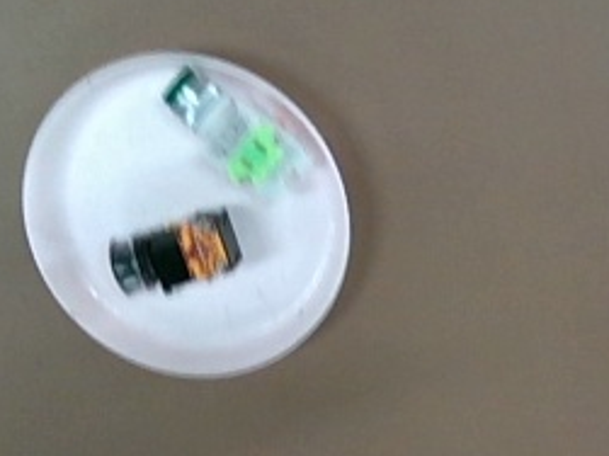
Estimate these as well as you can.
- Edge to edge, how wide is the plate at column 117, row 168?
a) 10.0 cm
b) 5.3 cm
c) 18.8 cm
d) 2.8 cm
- c)
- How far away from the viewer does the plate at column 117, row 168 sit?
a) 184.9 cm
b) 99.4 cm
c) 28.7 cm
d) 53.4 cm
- d)
